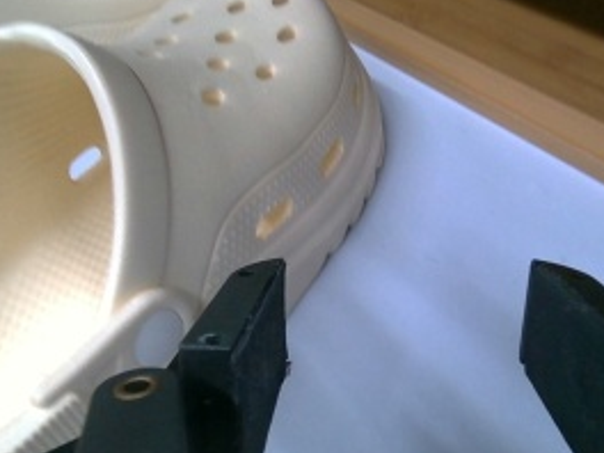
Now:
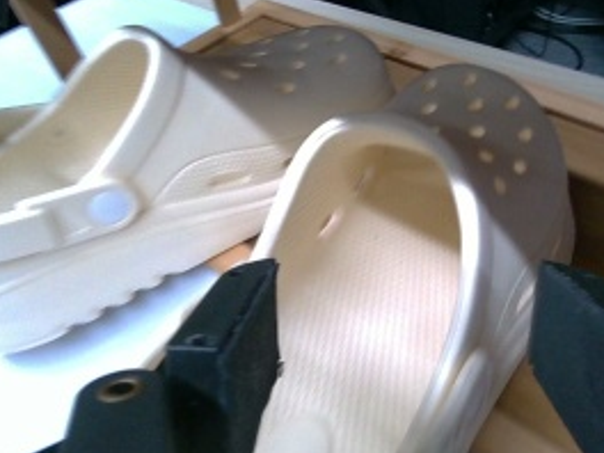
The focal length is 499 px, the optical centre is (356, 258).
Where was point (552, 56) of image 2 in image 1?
out of view
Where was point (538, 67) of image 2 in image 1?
out of view
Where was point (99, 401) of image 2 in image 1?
on the gripper
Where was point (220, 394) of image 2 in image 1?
on the gripper
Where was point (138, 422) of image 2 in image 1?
on the gripper
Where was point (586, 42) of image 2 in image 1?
out of view
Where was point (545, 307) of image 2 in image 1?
on the gripper
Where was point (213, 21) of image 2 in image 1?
out of view
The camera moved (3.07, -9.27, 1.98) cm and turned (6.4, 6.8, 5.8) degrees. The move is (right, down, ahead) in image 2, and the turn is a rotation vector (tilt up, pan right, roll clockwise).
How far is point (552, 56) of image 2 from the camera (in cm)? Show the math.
Same point in image 1: out of view, so can't triangulate
Estimated depth ≈ 164.5 cm
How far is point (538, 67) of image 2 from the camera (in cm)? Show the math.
Same point in image 1: out of view, so can't triangulate
Estimated depth ≈ 38.3 cm
